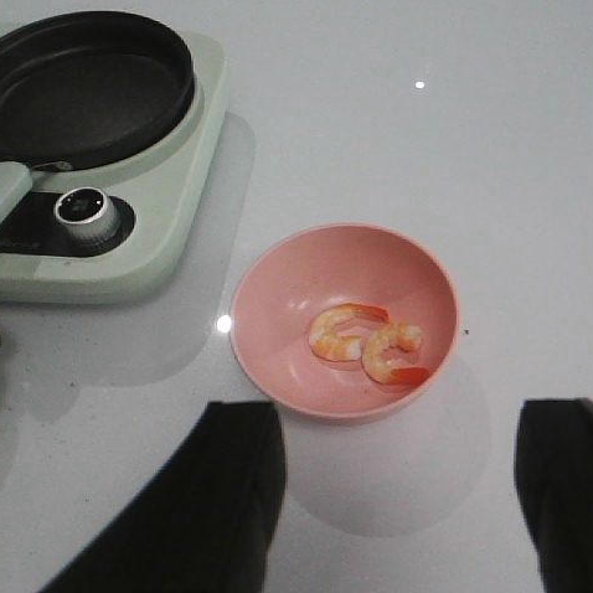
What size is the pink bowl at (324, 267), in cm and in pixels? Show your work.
Actual size ≈ 13.1 cm
Edges: (233, 323), (458, 323)
Size in the image = 458 − 233 = 225 px
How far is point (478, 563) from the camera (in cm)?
33.7
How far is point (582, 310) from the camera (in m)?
0.431
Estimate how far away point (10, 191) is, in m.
0.358
